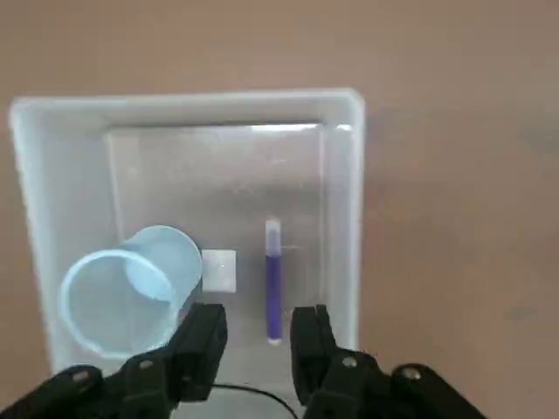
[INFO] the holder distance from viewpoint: 34.7 centimeters.
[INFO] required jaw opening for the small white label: 3.4 centimeters.
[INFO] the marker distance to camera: 35.3 centimeters.
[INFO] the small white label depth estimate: 35.5 centimeters.
